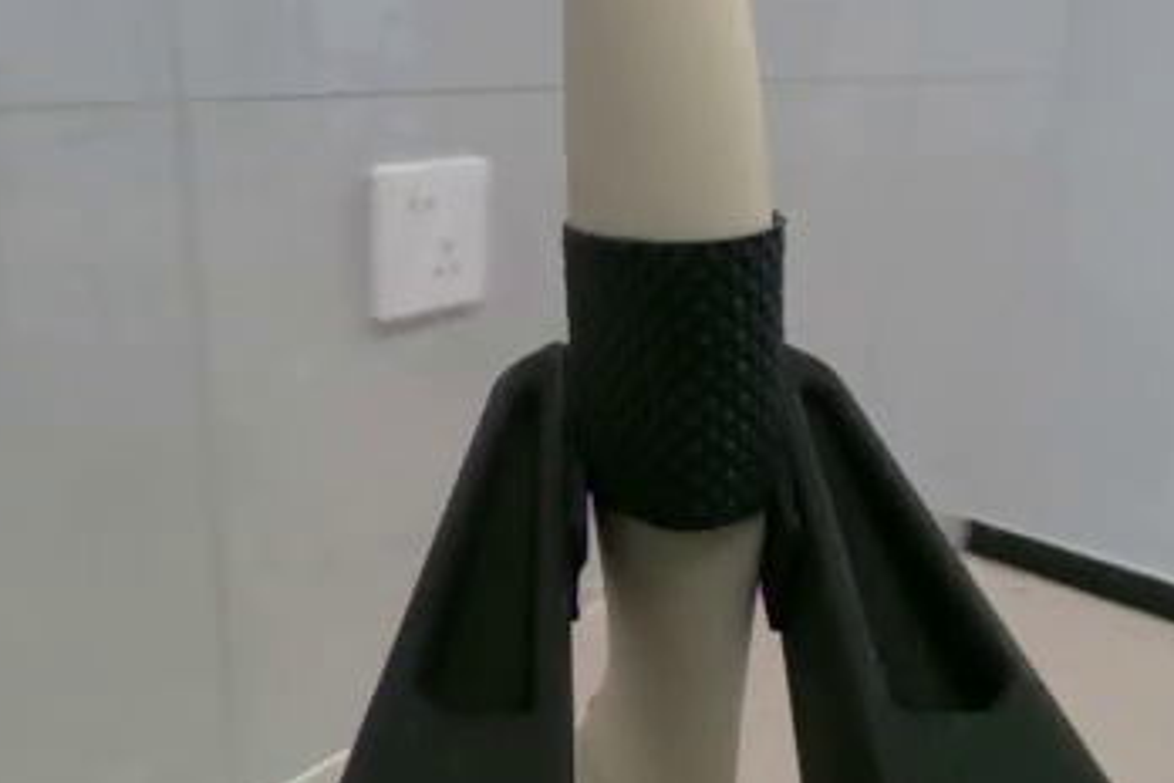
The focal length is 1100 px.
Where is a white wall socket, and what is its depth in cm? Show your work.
Location: (426, 234)
Edge pixels: (430, 160), (430, 315)
Size in the image = 315 - 160 = 155 px
Actual size: about 8.4 cm
Distance = focal length * actual size / size in the image = 1100 * 8.4 / 155 = 59.6 cm
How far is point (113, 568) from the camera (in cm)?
52.0
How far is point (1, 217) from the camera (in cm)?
43.2
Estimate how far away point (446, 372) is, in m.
0.658
